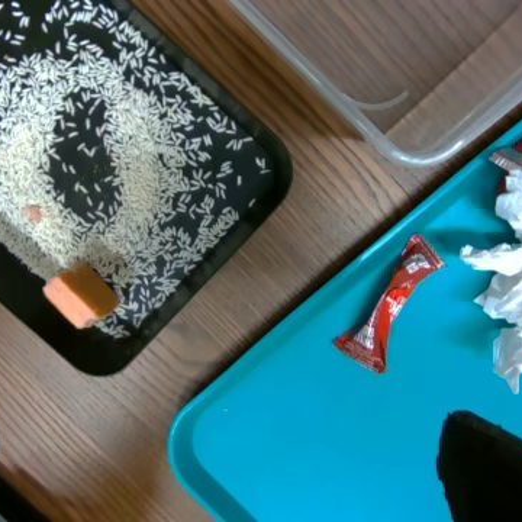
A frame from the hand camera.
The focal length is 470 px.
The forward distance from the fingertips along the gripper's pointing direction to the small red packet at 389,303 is 183 mm.
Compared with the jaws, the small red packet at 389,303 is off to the right.
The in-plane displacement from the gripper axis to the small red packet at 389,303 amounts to 108 mm right and 81 mm down.
